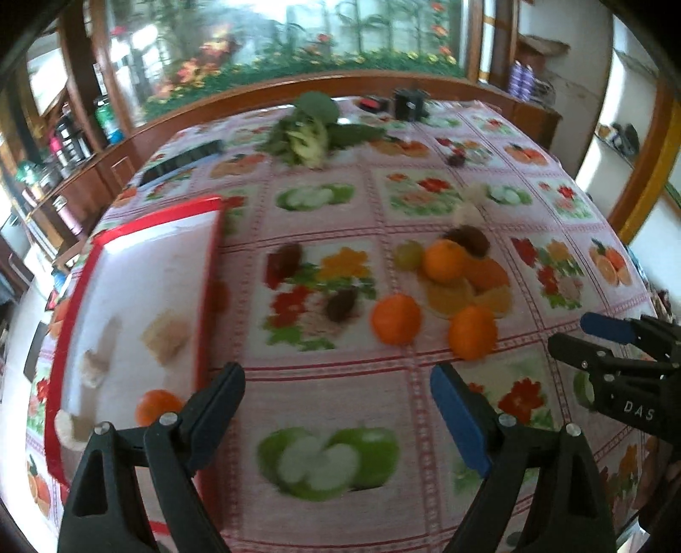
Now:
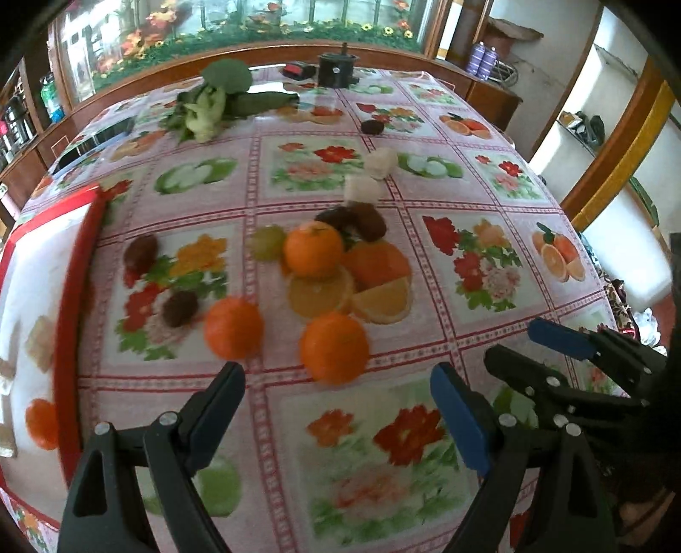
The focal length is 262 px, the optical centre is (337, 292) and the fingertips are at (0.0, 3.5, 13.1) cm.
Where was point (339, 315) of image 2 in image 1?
[475, 310]
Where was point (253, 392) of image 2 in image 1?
[409, 372]
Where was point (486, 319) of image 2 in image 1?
[563, 315]
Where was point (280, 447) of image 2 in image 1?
[432, 416]
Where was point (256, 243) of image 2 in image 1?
[399, 255]
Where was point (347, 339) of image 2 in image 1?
[486, 326]
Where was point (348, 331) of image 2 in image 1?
[484, 318]
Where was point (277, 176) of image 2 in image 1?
[395, 202]
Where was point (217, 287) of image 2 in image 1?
[367, 290]
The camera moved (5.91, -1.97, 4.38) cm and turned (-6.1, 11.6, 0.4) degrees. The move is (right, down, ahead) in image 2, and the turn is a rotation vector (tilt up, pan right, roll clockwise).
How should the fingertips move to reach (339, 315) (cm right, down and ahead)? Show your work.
Same point in image 1: (475, 310)
Lens distortion: too large to triangulate
Estimated depth ≈ 13.2 cm
Right of the camera = (x − centre x) × depth ÷ focal length = (339 − 337) × 13.2 ÷ 262 = 0.1 cm
Down from the camera = (y − centre y) × depth ÷ focal length = (315 − 292) × 13.2 ÷ 262 = 1.2 cm
From the fingertips = (right, down, depth) − fingertips = (0.1, 1.2, 13.2) − (0.0, 3.5, 13.1) = (0.1, -2.3, 0.1) cm
If I closed now, would that point be between the fingertips? no
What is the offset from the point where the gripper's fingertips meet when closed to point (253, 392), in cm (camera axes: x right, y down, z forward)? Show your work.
Same point in image 1: (409, 372)
Lens distortion: too large to triangulate
Estimated depth ≈ 12.9 cm
Right of the camera ≈ -4.5 cm
Down from the camera ≈ 5.4 cm
From the fingertips = (right, down, depth) − fingertips = (-4.5, 5.4, 12.9) − (0.0, 3.5, 13.1) = (-4.5, 1.9, -0.2) cm
If I closed now, would that point be between the fingertips? no
